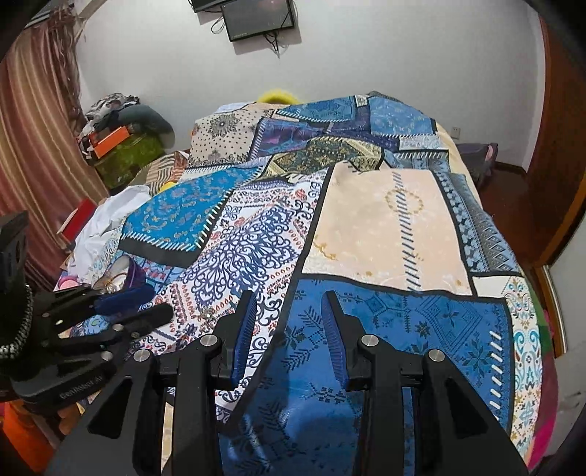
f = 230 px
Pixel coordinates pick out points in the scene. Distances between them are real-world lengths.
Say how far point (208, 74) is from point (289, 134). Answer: 108.8 centimetres
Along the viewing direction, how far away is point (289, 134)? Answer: 60.3 centimetres
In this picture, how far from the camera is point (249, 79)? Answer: 115.4 centimetres
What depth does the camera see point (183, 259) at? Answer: 28.9 centimetres
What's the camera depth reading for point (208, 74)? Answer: 112.9 centimetres
